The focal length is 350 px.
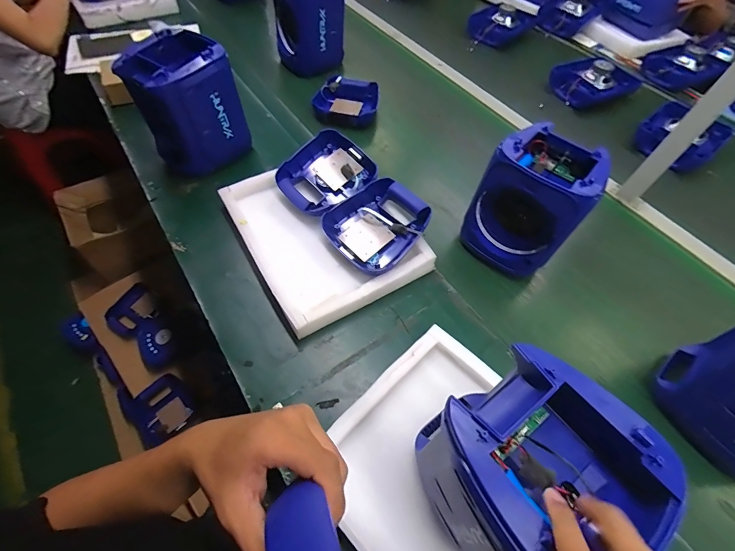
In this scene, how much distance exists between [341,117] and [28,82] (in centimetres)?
109.3

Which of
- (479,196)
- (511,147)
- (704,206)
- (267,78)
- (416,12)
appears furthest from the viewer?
(416,12)

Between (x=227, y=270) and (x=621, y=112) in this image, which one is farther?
(x=621, y=112)

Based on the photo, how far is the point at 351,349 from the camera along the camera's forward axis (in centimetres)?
58.5

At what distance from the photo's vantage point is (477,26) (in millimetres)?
1231

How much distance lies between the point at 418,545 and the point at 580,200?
0.52 meters

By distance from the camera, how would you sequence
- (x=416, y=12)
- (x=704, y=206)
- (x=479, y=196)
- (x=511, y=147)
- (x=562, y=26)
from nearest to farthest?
(x=511, y=147), (x=479, y=196), (x=704, y=206), (x=562, y=26), (x=416, y=12)

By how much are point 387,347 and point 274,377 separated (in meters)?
0.19

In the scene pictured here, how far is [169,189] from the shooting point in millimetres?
759

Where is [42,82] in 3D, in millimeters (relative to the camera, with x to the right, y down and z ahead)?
(-1085, -646, 1179)

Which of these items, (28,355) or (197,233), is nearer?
(197,233)

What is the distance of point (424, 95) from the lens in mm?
1300

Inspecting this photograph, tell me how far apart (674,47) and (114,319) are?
212.1cm

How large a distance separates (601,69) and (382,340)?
1.10 meters

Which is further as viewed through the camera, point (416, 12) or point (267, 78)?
point (416, 12)

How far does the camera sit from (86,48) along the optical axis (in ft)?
3.55

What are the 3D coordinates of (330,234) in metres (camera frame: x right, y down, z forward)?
(-0.071, -0.079, 0.673)

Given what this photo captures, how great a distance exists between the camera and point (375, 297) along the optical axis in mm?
629

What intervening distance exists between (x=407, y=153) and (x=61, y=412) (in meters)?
1.58

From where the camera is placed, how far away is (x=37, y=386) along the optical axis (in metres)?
1.21

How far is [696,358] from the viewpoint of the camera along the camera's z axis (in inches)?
23.00

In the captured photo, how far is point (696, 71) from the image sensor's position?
3.717ft

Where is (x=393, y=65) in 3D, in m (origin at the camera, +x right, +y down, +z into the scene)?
(0.088, -0.707, 1.188)
